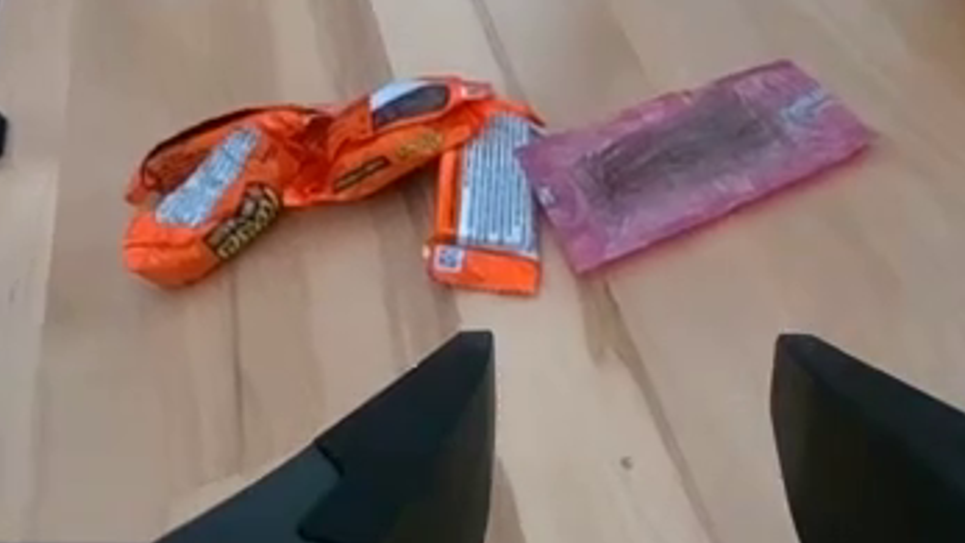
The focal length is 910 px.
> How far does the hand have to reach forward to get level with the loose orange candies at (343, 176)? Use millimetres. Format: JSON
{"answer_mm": 202}
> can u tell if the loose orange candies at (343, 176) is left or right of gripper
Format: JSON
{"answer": "left"}
